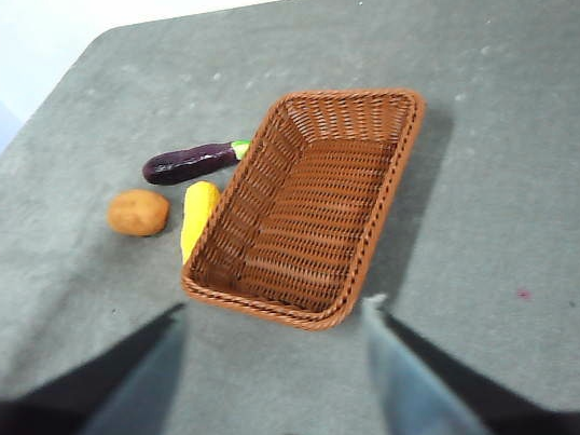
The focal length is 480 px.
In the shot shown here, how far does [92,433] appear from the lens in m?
0.076

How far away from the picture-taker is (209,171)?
0.663m

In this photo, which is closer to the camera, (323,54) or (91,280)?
(91,280)

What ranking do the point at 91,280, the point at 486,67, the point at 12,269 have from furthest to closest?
the point at 12,269 → the point at 91,280 → the point at 486,67

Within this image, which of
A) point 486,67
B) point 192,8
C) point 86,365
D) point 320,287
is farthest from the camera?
point 192,8

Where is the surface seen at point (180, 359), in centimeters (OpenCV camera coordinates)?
(-2.7, 3.5, 11.8)

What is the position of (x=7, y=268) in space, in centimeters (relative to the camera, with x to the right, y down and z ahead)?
(-42.1, 7.5, 72.2)

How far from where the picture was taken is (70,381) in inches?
3.34

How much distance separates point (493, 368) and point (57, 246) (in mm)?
595

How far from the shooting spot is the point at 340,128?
59.5cm

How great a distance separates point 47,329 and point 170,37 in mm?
612

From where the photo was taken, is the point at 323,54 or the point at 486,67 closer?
the point at 486,67

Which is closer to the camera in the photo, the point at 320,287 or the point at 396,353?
the point at 396,353

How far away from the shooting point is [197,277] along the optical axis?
0.501 meters

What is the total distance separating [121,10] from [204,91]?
1.275ft

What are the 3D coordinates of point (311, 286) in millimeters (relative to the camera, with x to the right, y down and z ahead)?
(21, 71, 495)

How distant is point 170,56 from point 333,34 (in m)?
0.331

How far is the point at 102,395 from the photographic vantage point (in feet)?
0.264

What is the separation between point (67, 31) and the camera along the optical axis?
1.127m

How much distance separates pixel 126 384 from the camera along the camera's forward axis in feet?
0.286

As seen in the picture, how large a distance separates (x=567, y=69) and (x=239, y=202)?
395 mm

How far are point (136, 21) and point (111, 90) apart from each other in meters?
0.215

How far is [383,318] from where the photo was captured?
0.439 feet
